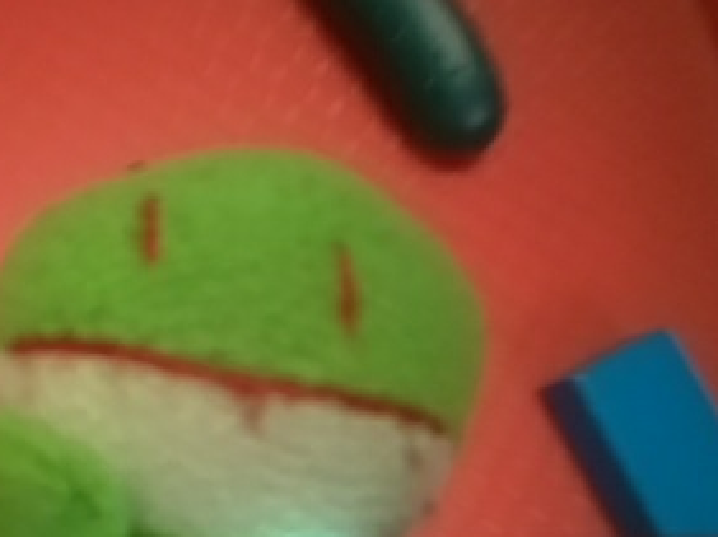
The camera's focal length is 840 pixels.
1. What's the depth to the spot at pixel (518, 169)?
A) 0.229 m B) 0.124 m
A
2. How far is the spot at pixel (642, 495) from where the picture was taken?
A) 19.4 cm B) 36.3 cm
A
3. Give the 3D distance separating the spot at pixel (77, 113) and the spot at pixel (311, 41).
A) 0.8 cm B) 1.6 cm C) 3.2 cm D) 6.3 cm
D
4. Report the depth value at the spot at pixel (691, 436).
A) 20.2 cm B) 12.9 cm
A
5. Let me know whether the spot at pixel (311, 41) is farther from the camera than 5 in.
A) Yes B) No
A
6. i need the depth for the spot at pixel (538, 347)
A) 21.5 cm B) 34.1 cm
A
